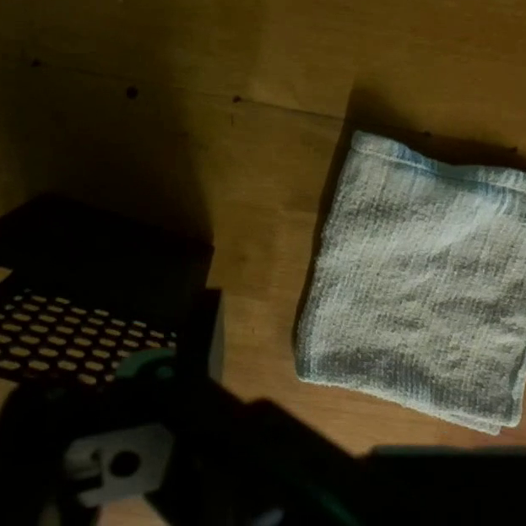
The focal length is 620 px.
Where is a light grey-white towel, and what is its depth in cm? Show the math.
Location: (458, 241)
Edges: (411, 407), (479, 166)
Apparent span = sqrt((479 - 411)**2 + (407 - 166)**2) = 250 px
Real span ~ 19.9 cm
Depth = focal length * real span / apparent span = 620 * 19.9 / 250 = 49.4 cm
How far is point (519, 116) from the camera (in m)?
0.466
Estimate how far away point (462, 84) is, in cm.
45.9
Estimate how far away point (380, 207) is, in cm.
46.0
